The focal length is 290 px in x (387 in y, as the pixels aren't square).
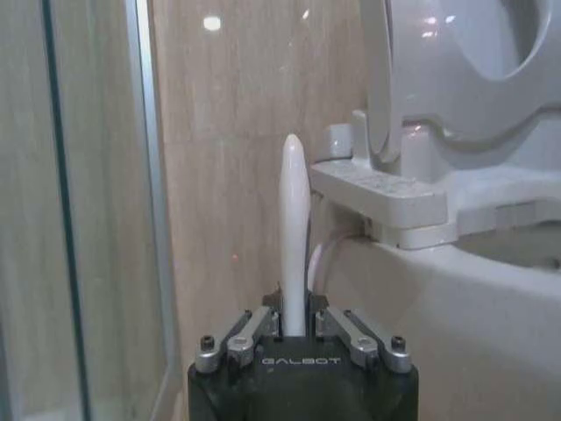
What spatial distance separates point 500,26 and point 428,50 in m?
0.227

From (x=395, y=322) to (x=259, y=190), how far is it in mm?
367

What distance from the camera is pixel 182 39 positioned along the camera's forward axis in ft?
2.087

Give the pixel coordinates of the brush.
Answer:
(293, 254)

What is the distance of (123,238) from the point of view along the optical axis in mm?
500

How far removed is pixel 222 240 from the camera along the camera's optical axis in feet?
2.057

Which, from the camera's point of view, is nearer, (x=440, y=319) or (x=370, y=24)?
(x=440, y=319)

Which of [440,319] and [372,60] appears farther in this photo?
[372,60]

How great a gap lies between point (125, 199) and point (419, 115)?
51.2 centimetres

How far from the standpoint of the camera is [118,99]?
20.24 inches

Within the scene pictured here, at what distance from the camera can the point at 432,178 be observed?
46.6 centimetres

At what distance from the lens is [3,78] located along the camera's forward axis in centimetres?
23.1

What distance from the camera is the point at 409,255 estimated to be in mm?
380

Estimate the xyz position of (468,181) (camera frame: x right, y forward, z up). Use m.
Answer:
(0.310, 0.469, 0.041)

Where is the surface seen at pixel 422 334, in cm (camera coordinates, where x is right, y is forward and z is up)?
(17.3, 34.9, -11.3)

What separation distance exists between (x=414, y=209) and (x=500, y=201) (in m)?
0.285

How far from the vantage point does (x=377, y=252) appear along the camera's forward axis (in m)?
0.438

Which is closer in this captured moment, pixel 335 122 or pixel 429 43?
pixel 429 43
